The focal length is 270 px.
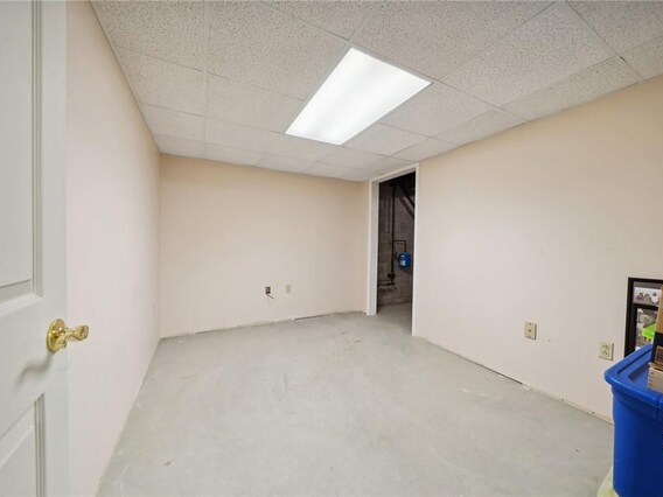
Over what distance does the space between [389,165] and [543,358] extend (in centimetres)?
262

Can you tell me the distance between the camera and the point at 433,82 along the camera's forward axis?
5.43 ft

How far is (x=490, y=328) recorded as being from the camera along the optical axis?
2480 mm

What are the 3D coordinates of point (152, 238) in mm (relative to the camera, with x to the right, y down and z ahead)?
(-1787, -99, 2777)

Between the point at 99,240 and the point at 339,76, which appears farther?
the point at 339,76

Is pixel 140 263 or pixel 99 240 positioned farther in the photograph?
pixel 140 263

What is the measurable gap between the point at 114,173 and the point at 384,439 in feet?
7.23

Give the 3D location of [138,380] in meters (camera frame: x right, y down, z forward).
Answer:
(-1.48, 1.03, 2.14)

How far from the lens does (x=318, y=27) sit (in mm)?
1290

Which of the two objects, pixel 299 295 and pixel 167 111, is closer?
pixel 167 111

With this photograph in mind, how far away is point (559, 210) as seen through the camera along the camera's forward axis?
1.98 m

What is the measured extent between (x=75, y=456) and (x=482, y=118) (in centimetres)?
309

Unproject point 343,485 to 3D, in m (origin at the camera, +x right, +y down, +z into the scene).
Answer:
(0.07, 1.18, 1.32)

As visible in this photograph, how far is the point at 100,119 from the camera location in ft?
4.36

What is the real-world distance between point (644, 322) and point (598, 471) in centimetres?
94

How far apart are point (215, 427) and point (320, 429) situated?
67cm

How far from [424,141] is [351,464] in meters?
2.67

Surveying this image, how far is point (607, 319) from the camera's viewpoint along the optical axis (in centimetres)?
173

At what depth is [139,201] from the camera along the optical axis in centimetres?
216

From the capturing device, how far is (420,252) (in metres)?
3.29

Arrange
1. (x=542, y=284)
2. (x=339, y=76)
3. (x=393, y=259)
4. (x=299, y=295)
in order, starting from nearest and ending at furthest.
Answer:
(x=339, y=76) → (x=542, y=284) → (x=299, y=295) → (x=393, y=259)

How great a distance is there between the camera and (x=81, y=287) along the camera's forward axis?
45.0 inches

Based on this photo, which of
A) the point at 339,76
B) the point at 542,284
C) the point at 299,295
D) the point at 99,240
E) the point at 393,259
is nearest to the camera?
the point at 99,240
